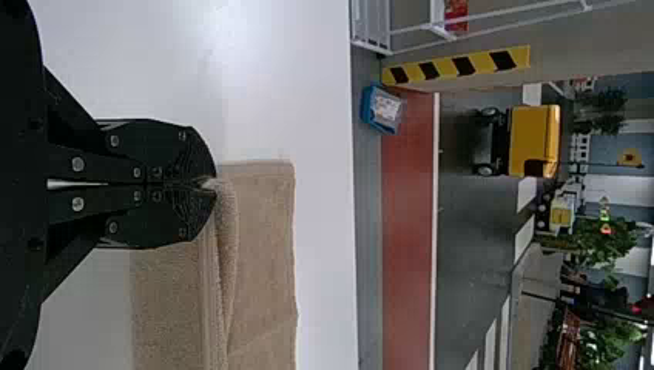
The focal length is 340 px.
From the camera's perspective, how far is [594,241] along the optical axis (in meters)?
7.196

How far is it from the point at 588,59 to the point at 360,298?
1.717m

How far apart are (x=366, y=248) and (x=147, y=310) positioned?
1.874m

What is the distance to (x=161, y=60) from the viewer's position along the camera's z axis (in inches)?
11.53

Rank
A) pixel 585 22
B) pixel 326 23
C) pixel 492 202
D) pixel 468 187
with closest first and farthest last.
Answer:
pixel 326 23
pixel 585 22
pixel 468 187
pixel 492 202

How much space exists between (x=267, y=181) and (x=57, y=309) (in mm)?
210

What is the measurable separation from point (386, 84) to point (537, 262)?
729.6 centimetres

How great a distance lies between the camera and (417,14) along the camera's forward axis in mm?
1811

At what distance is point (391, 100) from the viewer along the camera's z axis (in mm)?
1906

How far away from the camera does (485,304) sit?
4.570 meters

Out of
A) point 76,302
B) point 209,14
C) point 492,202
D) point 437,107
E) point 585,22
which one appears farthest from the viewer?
point 492,202

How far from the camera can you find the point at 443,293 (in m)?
3.262

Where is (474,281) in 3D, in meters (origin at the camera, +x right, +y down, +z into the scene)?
(1.800, 1.198, 4.067)

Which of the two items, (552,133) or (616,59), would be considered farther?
(552,133)

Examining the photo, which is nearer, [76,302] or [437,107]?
[76,302]

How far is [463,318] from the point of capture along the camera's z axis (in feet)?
12.544

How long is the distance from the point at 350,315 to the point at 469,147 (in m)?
3.431

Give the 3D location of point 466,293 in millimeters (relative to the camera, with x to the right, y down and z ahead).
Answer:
(1625, 1285, 3873)

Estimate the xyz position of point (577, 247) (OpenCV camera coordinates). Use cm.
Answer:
(536.2, 136.9, 707.8)

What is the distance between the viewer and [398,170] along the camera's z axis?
2.347 meters

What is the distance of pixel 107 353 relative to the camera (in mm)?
267

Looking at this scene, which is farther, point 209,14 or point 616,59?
point 616,59

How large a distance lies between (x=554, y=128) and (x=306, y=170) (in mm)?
3698
